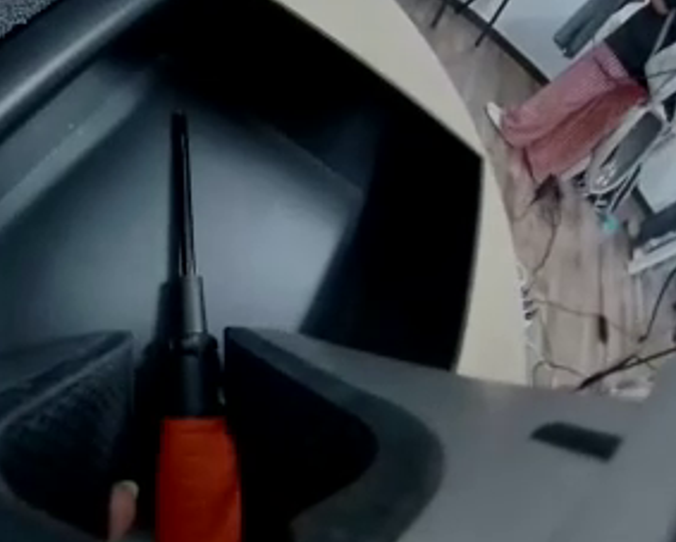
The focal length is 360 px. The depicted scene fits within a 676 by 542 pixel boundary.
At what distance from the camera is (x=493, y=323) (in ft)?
0.65

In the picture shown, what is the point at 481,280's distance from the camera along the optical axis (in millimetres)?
201

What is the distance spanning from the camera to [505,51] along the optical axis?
2304 millimetres

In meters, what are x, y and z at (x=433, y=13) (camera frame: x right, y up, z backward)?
(0.690, 1.426, -1.903)

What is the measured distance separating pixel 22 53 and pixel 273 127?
116 millimetres

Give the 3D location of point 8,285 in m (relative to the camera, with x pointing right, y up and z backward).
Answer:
(-0.092, -0.012, -0.079)

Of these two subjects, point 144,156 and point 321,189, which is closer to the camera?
point 144,156

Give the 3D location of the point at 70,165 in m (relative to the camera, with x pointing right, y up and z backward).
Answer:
(-0.087, 0.031, -0.093)

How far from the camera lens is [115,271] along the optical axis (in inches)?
3.97

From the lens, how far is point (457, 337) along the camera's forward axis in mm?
120

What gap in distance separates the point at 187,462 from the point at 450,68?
6.723 ft

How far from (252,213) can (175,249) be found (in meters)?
0.03

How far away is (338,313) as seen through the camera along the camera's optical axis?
5.88 inches

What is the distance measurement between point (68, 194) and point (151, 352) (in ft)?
0.20

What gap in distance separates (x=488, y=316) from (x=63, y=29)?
0.21 m

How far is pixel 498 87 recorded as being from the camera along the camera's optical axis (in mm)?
1997

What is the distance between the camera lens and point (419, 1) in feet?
6.13

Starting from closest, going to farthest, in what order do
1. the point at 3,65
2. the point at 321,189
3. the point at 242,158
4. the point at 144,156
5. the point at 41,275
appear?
the point at 3,65 → the point at 41,275 → the point at 144,156 → the point at 242,158 → the point at 321,189

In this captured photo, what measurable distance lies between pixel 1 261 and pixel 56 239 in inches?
0.74

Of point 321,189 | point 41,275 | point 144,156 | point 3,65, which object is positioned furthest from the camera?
point 321,189

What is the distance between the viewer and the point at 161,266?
0.11 metres

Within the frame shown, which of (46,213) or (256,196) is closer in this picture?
(46,213)

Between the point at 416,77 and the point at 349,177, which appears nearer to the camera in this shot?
the point at 349,177
